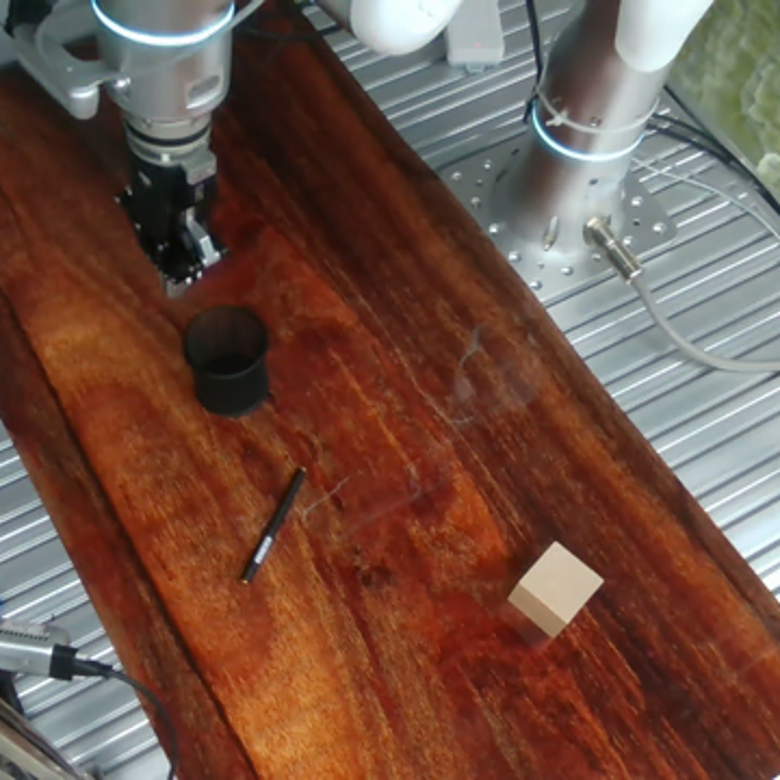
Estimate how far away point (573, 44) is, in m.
0.99
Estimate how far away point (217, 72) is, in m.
0.74
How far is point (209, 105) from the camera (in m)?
0.76
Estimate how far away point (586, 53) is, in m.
0.97
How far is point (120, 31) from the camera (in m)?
0.70
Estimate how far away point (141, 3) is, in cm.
67.0
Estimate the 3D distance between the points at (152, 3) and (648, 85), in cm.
54.4
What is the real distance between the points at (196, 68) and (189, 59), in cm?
1.0
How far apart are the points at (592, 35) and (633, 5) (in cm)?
7.6
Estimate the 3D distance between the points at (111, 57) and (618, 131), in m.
0.56
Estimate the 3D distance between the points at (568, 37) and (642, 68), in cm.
8.2
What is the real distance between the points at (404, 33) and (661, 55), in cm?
40.0
